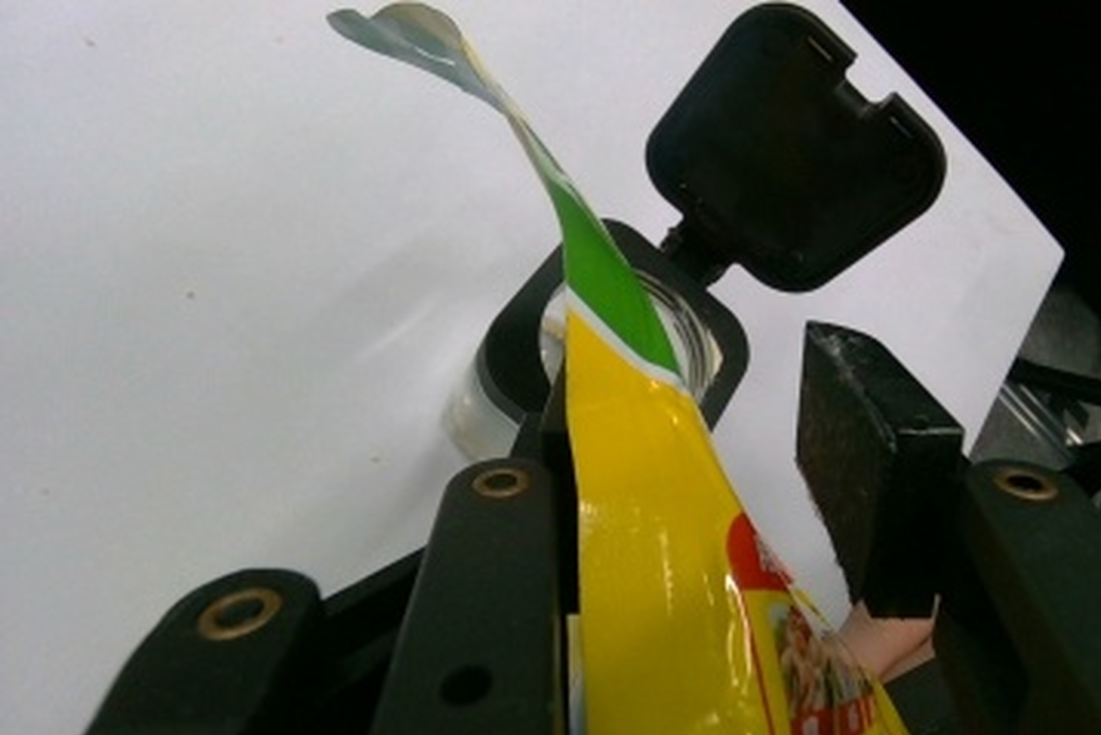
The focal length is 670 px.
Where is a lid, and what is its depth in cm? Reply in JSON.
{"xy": [791, 146], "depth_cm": 18.9}
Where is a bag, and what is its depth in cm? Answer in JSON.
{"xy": [647, 508], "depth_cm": 7.9}
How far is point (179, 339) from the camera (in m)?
0.229
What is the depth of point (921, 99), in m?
0.445
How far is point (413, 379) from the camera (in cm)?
25.9
